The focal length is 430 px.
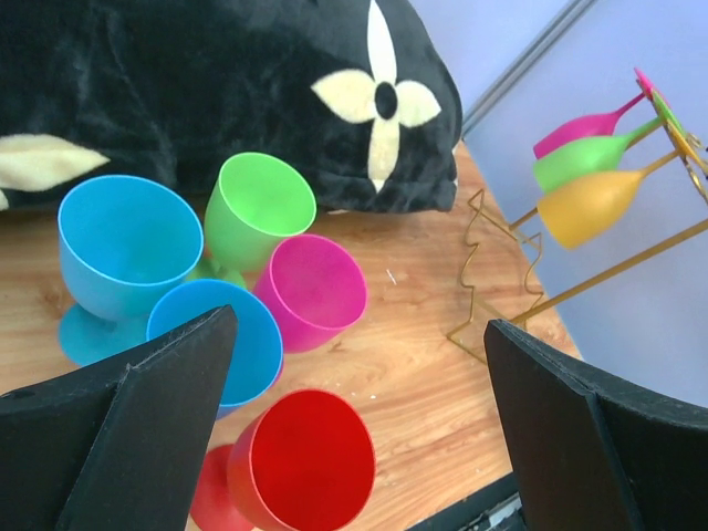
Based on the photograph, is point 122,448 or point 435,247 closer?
point 122,448

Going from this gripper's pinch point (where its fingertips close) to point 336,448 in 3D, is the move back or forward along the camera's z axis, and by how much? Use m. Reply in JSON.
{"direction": "forward", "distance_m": 0.152}

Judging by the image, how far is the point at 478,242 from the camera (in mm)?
787

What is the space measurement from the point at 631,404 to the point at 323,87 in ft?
1.29

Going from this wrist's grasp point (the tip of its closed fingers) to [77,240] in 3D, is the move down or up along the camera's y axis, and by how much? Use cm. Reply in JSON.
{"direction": "up", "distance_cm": 3.8}

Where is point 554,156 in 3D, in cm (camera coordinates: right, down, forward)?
(27.2, -15.8, 60.2)

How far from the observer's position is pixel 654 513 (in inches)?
2.57

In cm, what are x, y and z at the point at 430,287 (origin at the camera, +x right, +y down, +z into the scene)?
(10.7, 2.7, 66.0)

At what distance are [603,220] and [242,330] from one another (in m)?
0.45

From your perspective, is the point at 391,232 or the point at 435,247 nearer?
the point at 391,232

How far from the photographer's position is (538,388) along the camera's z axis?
0.10 metres

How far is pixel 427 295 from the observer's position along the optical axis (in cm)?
64.6

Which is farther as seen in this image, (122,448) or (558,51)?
(558,51)

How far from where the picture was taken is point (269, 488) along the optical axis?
335 mm

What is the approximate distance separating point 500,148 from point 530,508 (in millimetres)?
997

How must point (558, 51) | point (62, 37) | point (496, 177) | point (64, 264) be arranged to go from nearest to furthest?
1. point (64, 264)
2. point (62, 37)
3. point (558, 51)
4. point (496, 177)

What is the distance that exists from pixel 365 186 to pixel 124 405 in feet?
1.36

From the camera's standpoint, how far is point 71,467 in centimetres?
6.7

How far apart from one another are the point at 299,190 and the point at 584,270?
0.70 meters

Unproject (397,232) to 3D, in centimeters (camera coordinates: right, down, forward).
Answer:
(5.8, -5.8, 68.5)

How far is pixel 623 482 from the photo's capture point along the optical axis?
70 millimetres

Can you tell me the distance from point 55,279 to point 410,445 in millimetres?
401

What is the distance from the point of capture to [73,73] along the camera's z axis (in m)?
0.30

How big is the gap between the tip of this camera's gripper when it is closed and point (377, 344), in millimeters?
405

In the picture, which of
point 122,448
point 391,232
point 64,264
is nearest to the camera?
point 122,448

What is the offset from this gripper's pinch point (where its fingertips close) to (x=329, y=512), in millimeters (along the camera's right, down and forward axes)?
(-19, 136, 122)

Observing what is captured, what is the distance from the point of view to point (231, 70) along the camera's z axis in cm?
35.7
